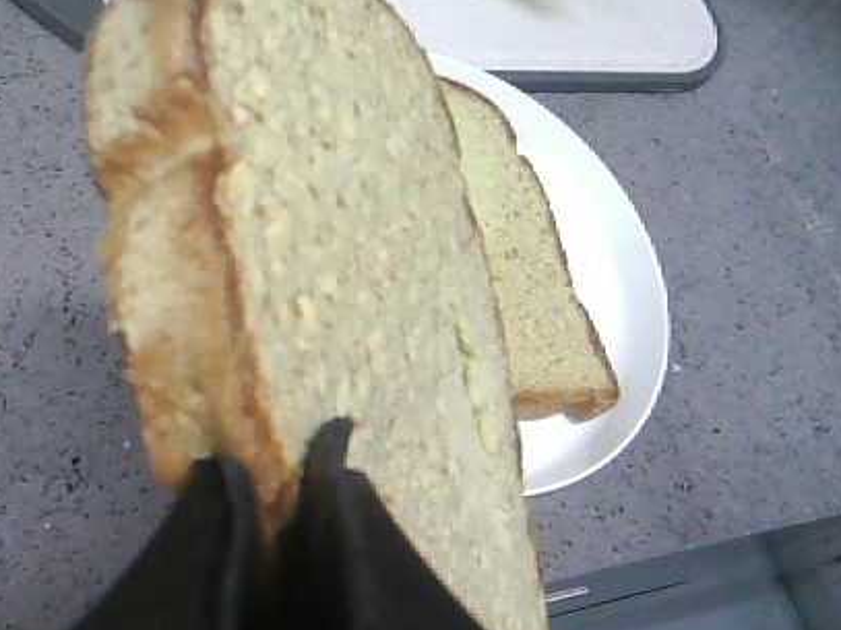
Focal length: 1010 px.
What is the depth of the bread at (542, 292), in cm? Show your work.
Actual size ≈ 11.3 cm
Opposite edges: (503, 116), (571, 416)
Apparent size = sqrt((571 - 503)^2 + (416 - 116)^2) = 308 px
Depth = focal length * actual size / apparent size = 1010 * 11.3 / 308 = 37.1 cm
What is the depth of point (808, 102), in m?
0.503
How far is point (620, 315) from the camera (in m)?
0.385
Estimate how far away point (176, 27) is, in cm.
12.2
